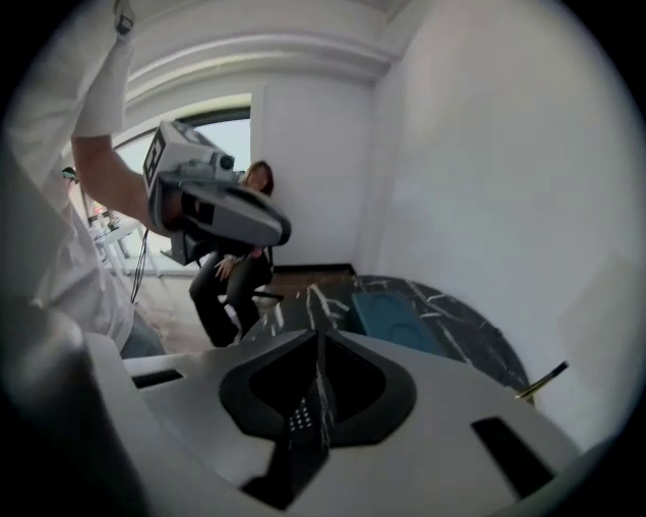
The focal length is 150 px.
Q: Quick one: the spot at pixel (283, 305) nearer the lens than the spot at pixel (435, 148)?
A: Yes.
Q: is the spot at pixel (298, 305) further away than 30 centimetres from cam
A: Yes.
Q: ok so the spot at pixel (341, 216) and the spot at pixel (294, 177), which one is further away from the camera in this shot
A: The spot at pixel (341, 216).
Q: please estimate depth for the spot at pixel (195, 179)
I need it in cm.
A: 12.1 centimetres.
